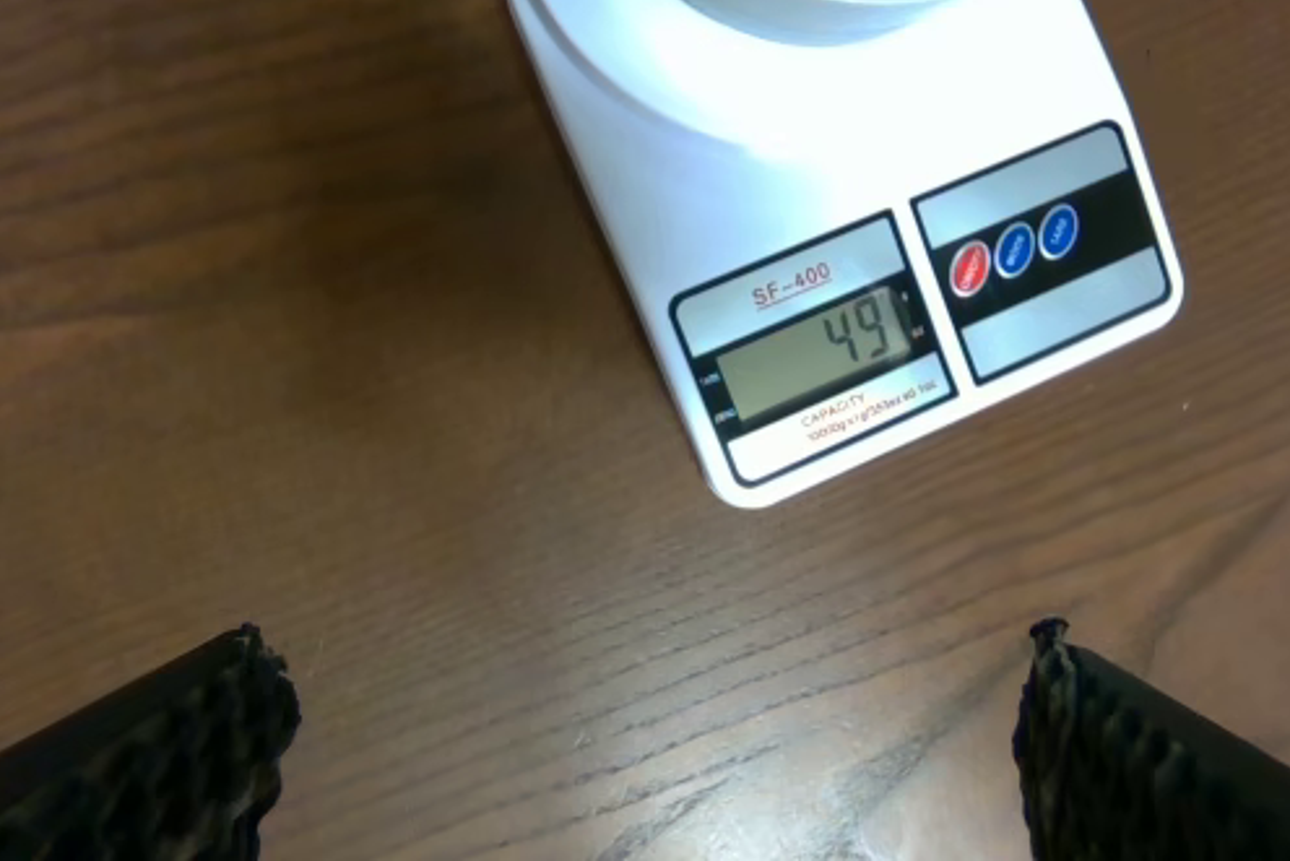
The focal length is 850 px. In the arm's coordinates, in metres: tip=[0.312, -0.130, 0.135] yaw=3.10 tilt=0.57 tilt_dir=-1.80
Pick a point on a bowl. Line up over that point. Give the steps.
Bowl: pixel (797, 14)
Going straight down, the gripper lands at: (596, 565)
Gap right in the picture ≈ 0.035 m
Gap up in the picture ≈ 0.119 m
Picture right, in the arm's axes = (cos(yaw), sin(yaw)) = (cos(3.10), sin(3.10)) = (-0.999, 0.042)
Picture up, in the arm's axes = (-sin(yaw), cos(yaw)) = (-0.042, -0.999)
Move = gap right · picture right + gap up · picture up = 0.035 · (-0.999, 0.042) + 0.119 · (-0.042, -0.999) = (-0.040, -0.117) m
New position = tip + move = (0.312, -0.130) + (-0.040, -0.117) = (0.272, -0.247) m
Distance to move = √((-0.040)² + (-0.117)²) = 0.124 m
Lined up before moving (within 0.02 m)? 0.124 ≥ 0.02, so no
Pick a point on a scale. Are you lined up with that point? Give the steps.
Scale: pixel (877, 209)
Going straight down, the gripper lands at: (596, 565)
Gap right in the picture ≈ 0.072 m
Gap up in the picture ≈ 0.097 m
Picture right, in the arm's axes = (cos(yaw), sin(yaw)) = (cos(3.10), sin(3.10)) = (-0.999, 0.042)
Picture up, in the arm's axes = (-sin(yaw), cos(yaw)) = (-0.042, -0.999)
Move = gap right · picture right + gap up · picture up = 0.072 · (-0.999, 0.042) + 0.097 · (-0.042, -0.999) = (-0.076, -0.094) m
New position = tip + move = (0.312, -0.130) + (-0.076, -0.094) = (0.236, -0.224) m
Distance to move = √((-0.076)² + (-0.094)²) = 0.121 m
Lined up (within 0.02 m)? 0.121 ≥ 0.02, so no
